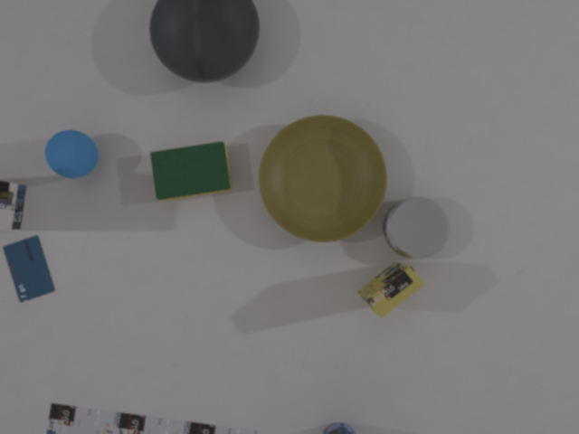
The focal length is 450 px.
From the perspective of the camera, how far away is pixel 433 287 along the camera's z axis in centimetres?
64.3

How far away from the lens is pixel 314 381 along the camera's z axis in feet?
2.10

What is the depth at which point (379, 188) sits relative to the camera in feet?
2.05

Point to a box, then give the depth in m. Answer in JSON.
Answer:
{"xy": [391, 288], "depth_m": 0.555}

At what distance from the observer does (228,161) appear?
651mm

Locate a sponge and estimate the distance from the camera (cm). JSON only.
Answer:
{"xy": [191, 171], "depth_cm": 63.1}

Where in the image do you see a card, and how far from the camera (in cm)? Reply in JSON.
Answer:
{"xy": [29, 268], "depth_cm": 65.5}

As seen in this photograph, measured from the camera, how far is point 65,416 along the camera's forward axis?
2.115 feet

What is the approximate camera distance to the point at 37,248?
25.83 inches

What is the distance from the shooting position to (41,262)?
2.149 feet

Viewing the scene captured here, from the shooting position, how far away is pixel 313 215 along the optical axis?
646 millimetres

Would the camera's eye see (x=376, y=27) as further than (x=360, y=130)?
Yes

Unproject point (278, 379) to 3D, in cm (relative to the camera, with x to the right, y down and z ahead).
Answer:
(-1.6, 23.0, 64.2)

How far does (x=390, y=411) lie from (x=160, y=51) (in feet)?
1.96

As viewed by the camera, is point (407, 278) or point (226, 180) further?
point (226, 180)

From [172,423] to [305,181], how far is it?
392 millimetres

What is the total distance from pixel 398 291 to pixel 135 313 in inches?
14.55

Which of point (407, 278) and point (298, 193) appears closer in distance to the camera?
point (407, 278)

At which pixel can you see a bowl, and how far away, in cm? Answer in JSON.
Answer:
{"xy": [204, 37], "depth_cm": 66.3}

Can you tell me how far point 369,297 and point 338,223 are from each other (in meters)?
0.12

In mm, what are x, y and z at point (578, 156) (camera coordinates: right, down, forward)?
(413, -86, 648)
